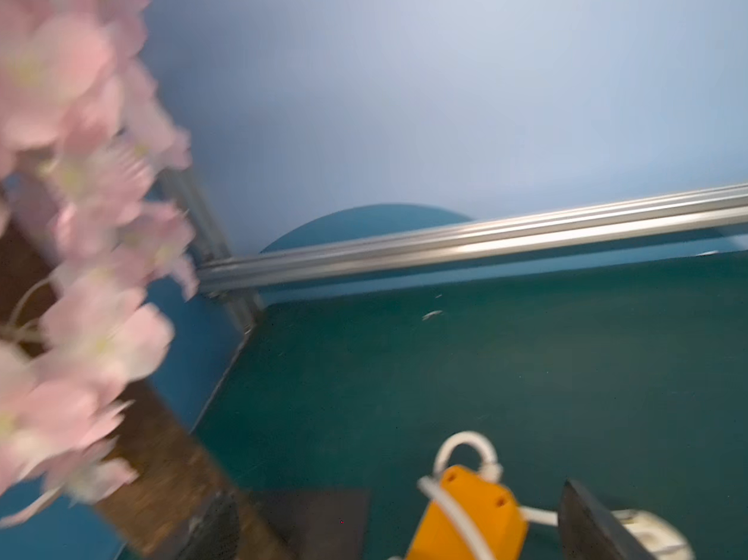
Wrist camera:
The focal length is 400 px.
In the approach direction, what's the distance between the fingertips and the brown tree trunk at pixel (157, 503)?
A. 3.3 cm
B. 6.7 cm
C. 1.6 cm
B
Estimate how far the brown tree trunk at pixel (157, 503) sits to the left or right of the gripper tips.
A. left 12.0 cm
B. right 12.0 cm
A
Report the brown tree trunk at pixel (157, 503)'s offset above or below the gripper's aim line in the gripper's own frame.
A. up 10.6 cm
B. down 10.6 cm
B
